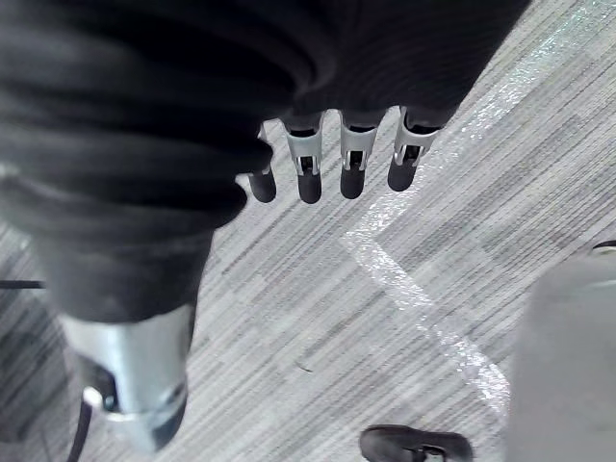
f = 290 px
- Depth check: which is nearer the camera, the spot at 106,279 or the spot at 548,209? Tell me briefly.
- Should be the spot at 106,279.
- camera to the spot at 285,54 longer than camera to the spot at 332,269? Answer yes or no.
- No.
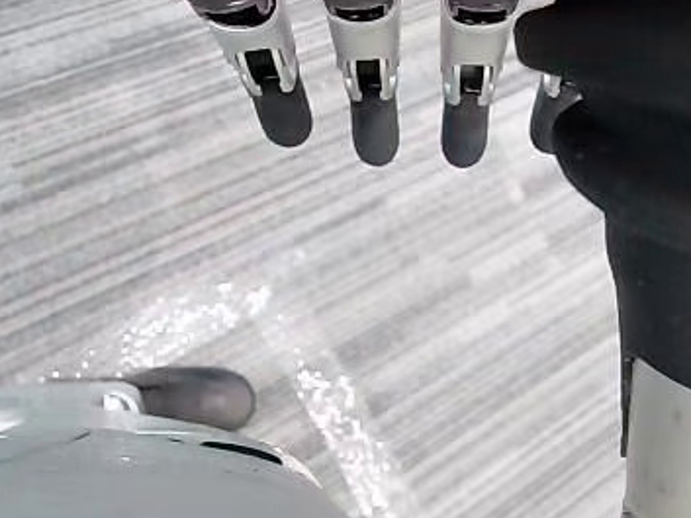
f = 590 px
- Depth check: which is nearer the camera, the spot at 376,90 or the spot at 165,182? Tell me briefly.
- Should be the spot at 376,90.
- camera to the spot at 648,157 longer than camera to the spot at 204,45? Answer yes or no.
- No.
